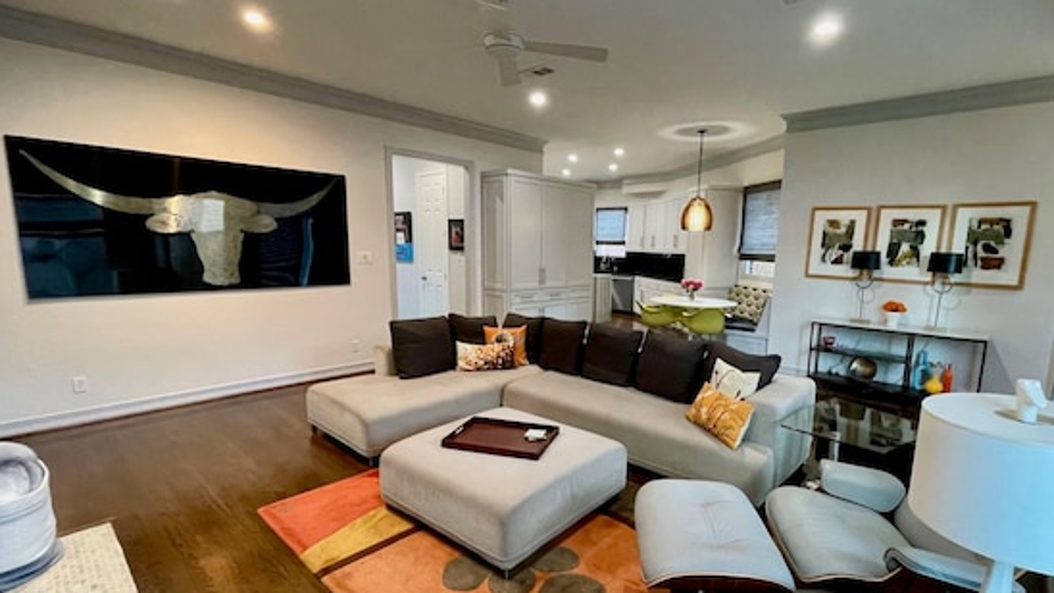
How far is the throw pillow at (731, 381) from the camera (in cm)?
294.9
